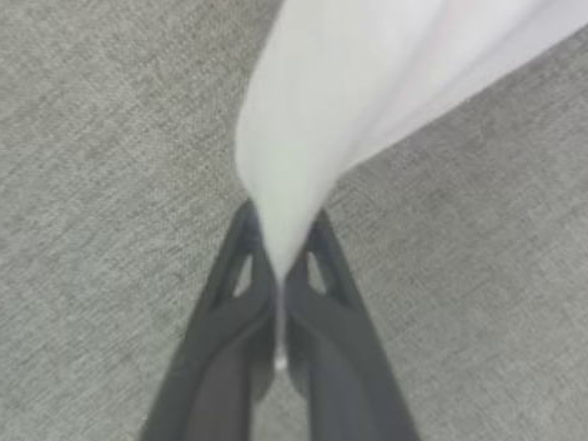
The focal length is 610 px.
Q1. Please report the distance between the lens and point (49, 275). Use inches. No need to be exact. Spell it out.
A1. six inches

Q2. What's the depth to point (501, 189), in inches? No need to be exact. Spell it out.
A2. six inches

Q3. camera to point (26, 56) distance pls
Use inches. No need to be exact. Spell it out.
A3. five inches

Q4. What's the depth to point (121, 244), in inches? No need to be exact. Spell it out.
A4. six inches

Q5. Find the real distance, not the image one, between point (501, 189) and point (121, 244). Use inches. No need to be exact. Spell it out.
A5. three inches

